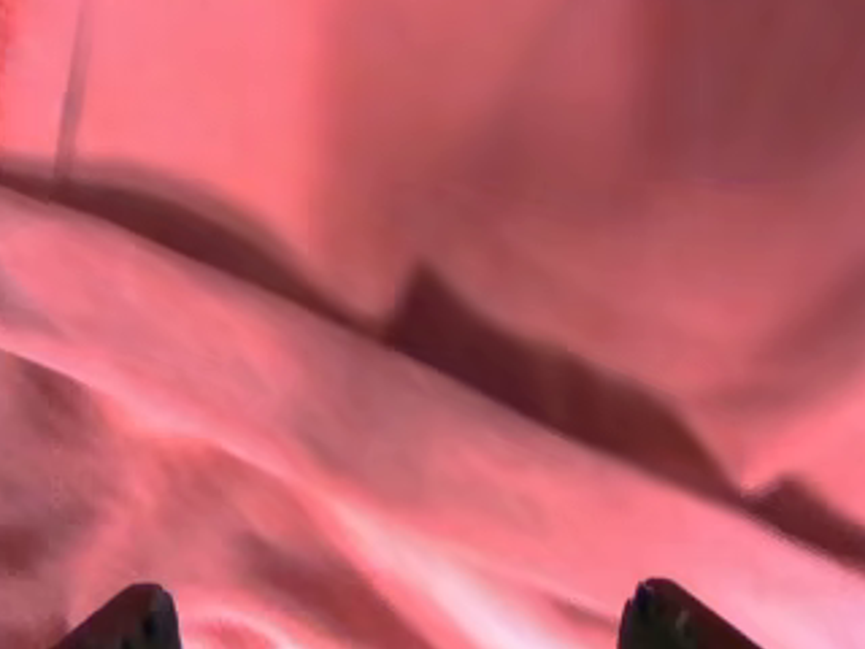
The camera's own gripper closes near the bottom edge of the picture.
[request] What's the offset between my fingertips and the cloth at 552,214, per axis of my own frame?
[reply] right 3.0 centimetres, up 1.5 centimetres and forward 9.3 centimetres
